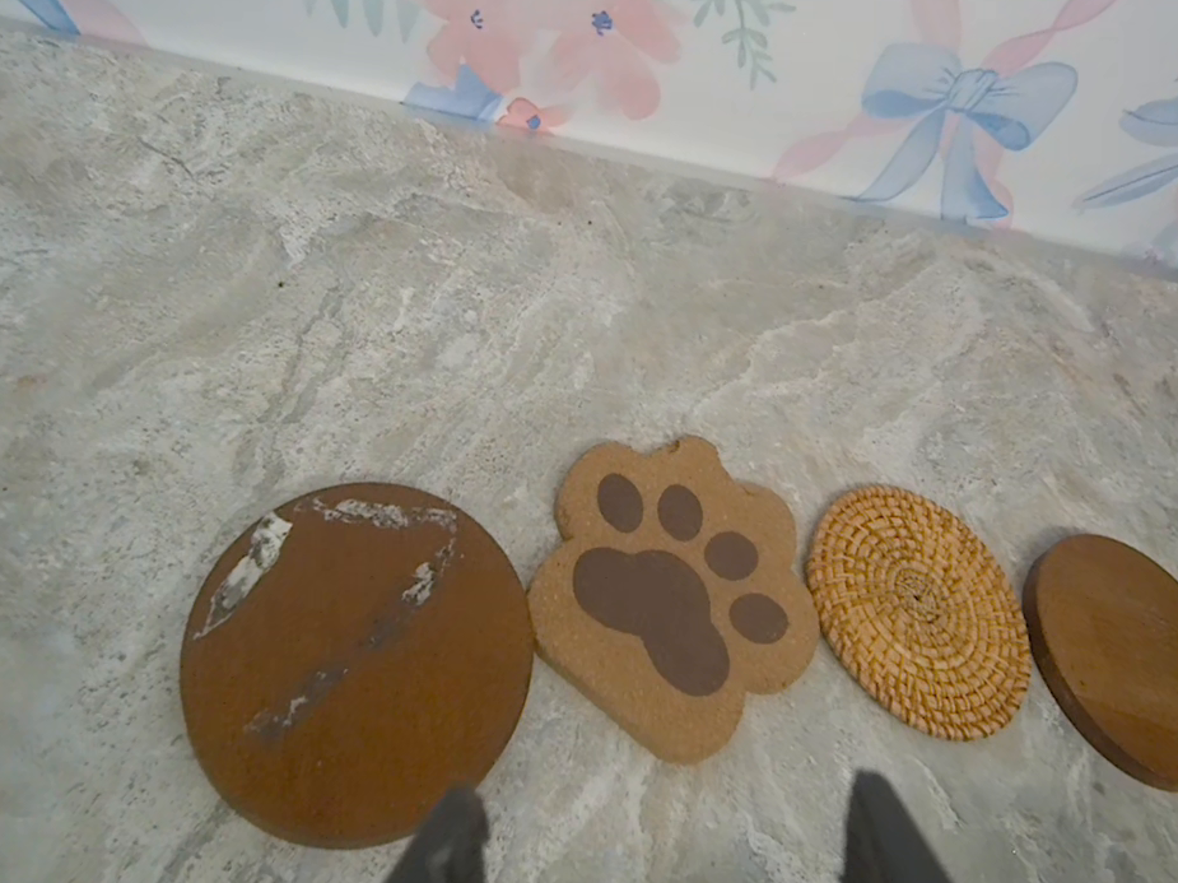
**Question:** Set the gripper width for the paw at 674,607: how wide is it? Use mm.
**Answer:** 110 mm

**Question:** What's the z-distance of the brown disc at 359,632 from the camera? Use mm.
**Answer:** 278 mm

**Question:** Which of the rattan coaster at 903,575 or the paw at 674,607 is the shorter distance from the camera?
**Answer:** the paw

